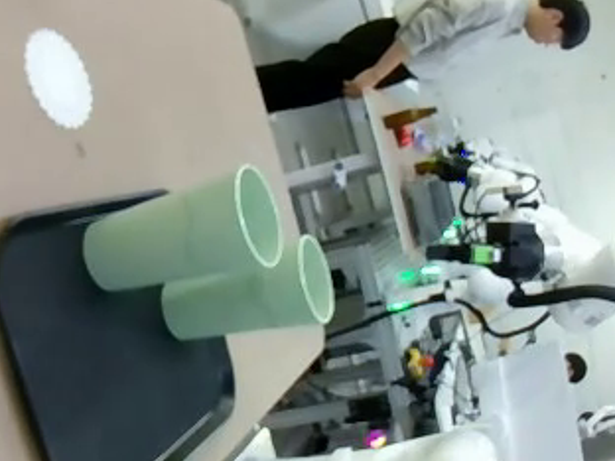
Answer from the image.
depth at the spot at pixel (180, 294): 709 mm.
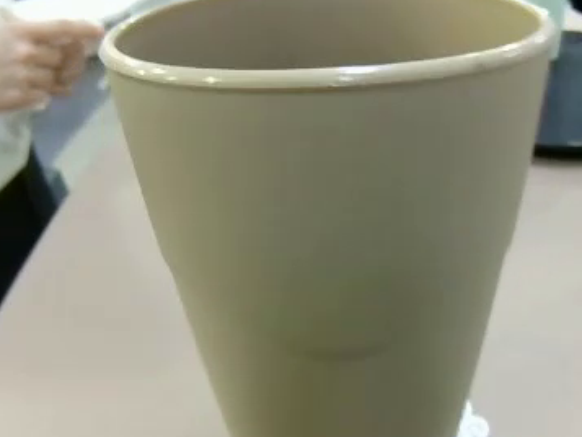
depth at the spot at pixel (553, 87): 518 mm.
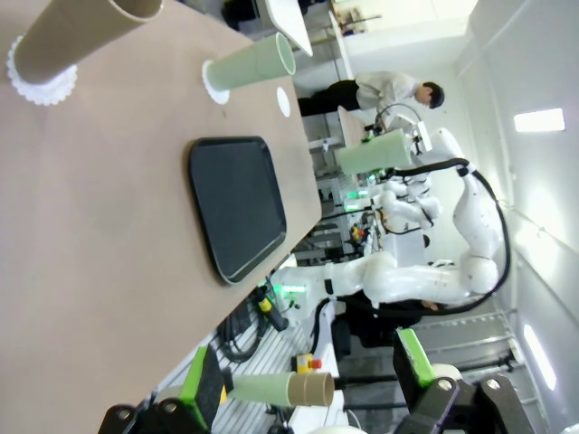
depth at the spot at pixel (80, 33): 203 mm.
